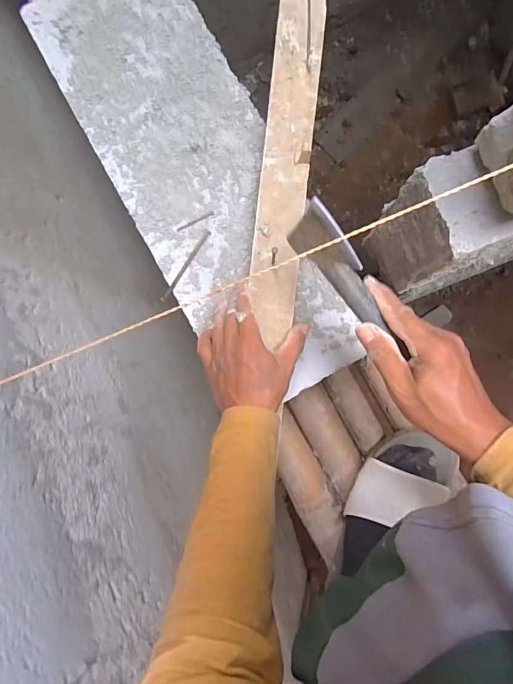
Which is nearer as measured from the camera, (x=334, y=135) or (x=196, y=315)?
(x=196, y=315)

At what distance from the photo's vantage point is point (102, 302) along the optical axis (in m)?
1.043

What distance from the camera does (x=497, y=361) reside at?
6.430ft

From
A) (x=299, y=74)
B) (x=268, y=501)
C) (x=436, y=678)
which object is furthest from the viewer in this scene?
(x=299, y=74)

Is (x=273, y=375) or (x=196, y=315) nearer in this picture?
(x=273, y=375)

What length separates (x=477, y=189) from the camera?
0.988 ft

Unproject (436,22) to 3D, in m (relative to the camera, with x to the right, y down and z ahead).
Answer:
(0.937, -1.661, 2.046)

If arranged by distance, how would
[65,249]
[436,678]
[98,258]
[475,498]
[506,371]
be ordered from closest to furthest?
[436,678] → [475,498] → [65,249] → [98,258] → [506,371]

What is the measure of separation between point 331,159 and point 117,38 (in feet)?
6.230

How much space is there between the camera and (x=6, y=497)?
1.923 ft

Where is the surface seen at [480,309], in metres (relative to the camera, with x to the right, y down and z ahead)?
(1.151, -0.167, 2.093)

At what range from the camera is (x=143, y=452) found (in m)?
1.018

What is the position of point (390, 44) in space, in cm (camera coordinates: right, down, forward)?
(71.0, -157.6, 209.8)

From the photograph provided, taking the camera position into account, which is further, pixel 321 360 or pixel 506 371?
pixel 506 371

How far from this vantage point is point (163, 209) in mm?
504

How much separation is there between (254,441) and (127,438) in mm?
630

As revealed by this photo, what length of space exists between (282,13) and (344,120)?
1.927m

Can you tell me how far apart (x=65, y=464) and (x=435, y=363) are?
63.7 centimetres

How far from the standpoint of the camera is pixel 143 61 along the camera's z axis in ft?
1.675

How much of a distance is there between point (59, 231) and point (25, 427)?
1.658 feet

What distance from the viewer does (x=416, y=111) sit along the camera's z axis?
6.972 ft

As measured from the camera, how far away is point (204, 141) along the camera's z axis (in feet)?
1.653

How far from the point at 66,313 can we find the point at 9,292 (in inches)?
5.99
